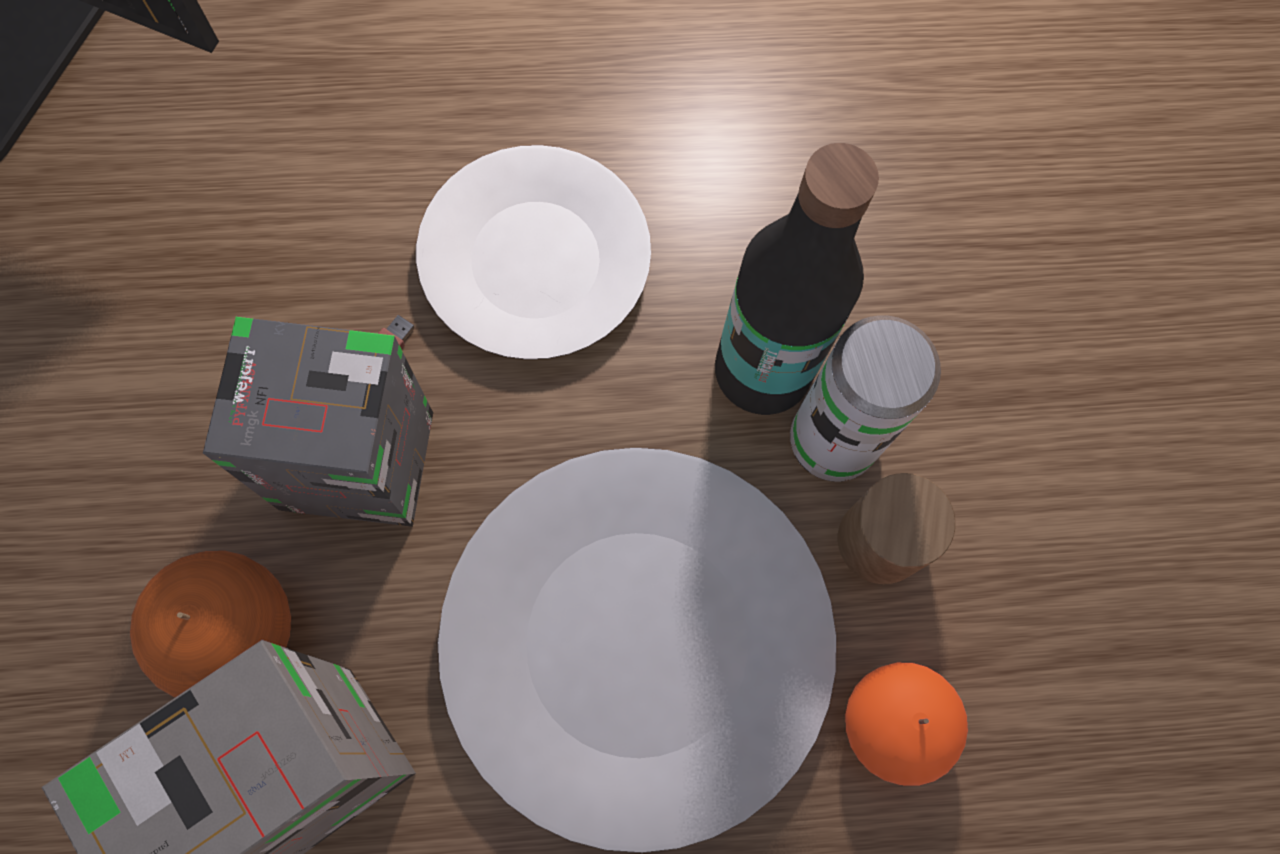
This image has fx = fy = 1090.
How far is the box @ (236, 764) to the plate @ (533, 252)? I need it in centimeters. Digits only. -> 35.7
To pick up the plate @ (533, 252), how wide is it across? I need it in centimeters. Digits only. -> 14.1
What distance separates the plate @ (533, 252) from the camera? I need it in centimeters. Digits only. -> 67.9
